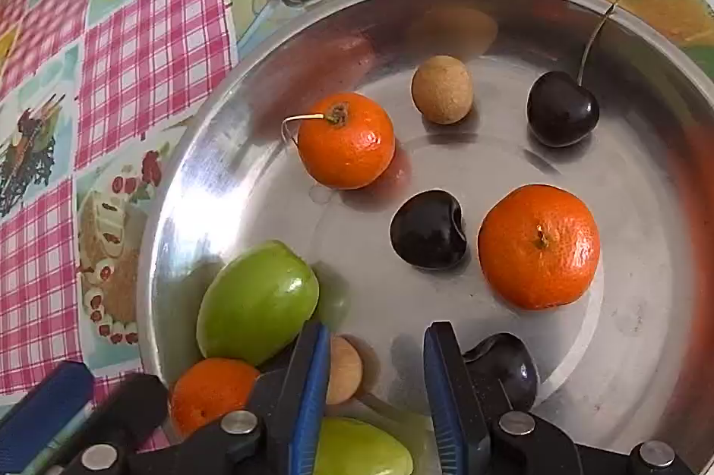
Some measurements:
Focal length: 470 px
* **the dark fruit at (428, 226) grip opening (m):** 0.026
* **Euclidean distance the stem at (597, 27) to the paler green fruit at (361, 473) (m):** 0.175
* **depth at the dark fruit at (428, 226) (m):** 0.156
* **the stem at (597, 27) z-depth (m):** 0.152
